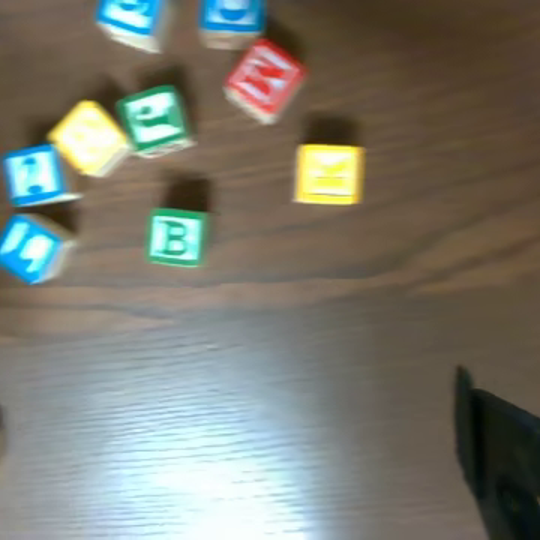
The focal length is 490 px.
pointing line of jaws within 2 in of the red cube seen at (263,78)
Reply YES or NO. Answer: NO
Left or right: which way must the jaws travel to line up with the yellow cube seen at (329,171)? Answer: Right
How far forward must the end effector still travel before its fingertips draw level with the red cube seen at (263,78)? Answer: Approximately 8.0 in
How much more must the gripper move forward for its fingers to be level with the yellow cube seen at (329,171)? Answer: Approximately 7.2 in
